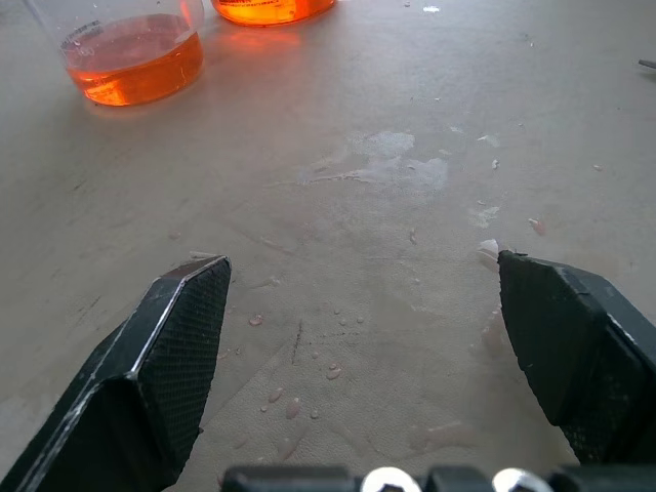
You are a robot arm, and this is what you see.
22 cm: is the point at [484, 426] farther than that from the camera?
No
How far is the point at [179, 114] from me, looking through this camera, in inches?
7.5 in
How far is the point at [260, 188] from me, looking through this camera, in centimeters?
14.9 cm
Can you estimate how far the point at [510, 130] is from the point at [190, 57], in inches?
6.1 in
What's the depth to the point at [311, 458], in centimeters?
9.0 cm
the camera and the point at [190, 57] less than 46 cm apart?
Yes
